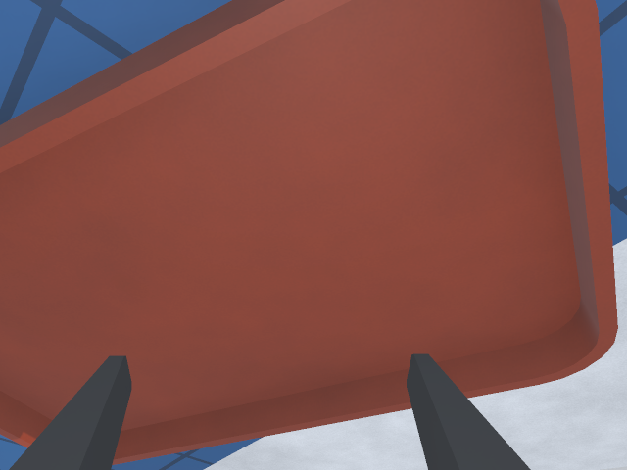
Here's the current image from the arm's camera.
the tray at (265, 225) observed depth: 16 centimetres.
depth reading for the point at (547, 269): 18 centimetres.
the point at (153, 209) camera distance: 15 centimetres.
